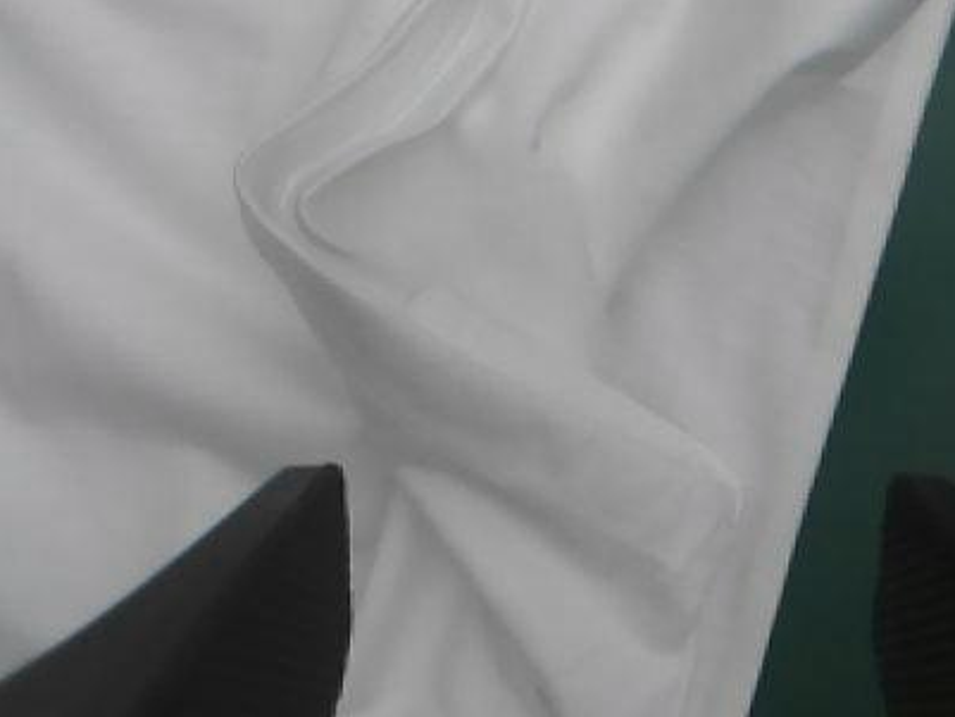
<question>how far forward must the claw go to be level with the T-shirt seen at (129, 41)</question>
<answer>14 cm along the approach axis.</answer>
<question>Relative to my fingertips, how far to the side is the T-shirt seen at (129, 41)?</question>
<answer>Estimate: 10 cm left.</answer>
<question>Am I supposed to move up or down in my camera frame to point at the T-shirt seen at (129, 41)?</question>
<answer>Up, toward the T-shirt seen at (129, 41).</answer>
